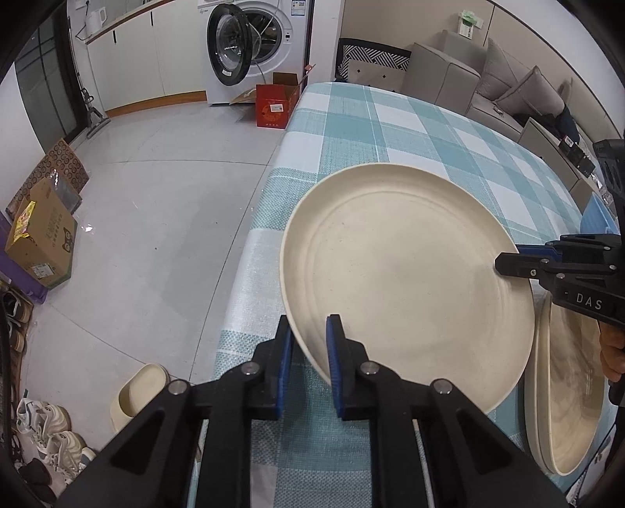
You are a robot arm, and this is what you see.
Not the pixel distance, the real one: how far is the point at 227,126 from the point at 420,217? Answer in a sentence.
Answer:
Measured point to point, the point at 227,126 and the point at 420,217 are 1.222 m apart.
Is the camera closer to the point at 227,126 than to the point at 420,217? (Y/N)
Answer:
N
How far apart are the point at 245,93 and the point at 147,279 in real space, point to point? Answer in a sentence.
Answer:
The estimated distance from the point at 147,279 to the point at 245,93 is 0.989 m.
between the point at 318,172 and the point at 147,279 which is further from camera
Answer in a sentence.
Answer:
Seen from the camera, of the point at 318,172 and the point at 147,279 the further one is the point at 147,279.
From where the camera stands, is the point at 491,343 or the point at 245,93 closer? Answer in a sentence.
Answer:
Weighing the point at 491,343 against the point at 245,93 for camera distance, the nearer is the point at 491,343.
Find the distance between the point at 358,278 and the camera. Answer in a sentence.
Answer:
The picture puts the point at 358,278 at a depth of 0.152 m.
